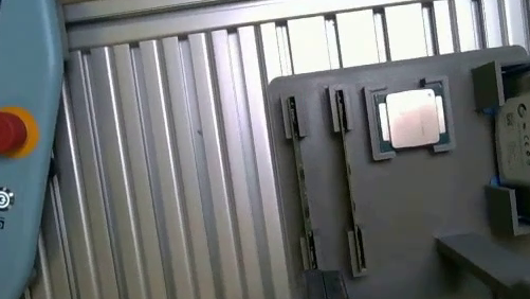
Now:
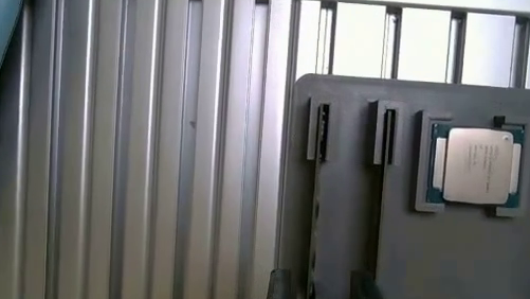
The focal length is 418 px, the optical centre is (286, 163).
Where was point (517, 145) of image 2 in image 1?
[439, 97]
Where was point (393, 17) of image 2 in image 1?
[331, 21]
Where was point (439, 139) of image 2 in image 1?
[380, 104]
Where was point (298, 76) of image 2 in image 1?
[269, 81]
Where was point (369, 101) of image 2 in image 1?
[325, 87]
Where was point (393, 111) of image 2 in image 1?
[340, 92]
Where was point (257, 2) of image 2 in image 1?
[228, 33]
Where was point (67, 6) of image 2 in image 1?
[90, 65]
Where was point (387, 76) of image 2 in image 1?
[335, 66]
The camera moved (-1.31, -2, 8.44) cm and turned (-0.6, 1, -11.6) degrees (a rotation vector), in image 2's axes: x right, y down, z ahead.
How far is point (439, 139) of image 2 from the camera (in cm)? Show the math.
Same point in image 1: (380, 104)
Lens distortion: small
Corrected for the turn = (380, 104) rotated by (0.6, -1, 11.6) degrees = (383, 119)
Shift in x = 383 - 439 = -56 px
Pixels from centre = 383 - 286 = 97 px
Depth = (focal length * move right - pixels from centre * move ahead) / shift = (418 * (-1.31) - 97 * 8.44) / (-56) = (-547.58 - 818.68) / (-56) = -1366.26 / (-56) = 24.4 cm
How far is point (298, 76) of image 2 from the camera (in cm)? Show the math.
Same point in image 1: (269, 81)
Lens distortion: small
Corrected for the turn = (269, 81) rotated by (0.6, -1, 11.6) degrees = (279, 74)
Shift in x = 279 - 298 = -19 px
Pixels from centre = 279 - 286 = -7 px
Depth = (focal length * move right - pixels from centre * move ahead) / shift = (418 * (-1.31) - (-7) * 8.44) / (-19) = (-547.58 - (-59.08)) / (-19) = -488.5 / (-19) = 25.7 cm
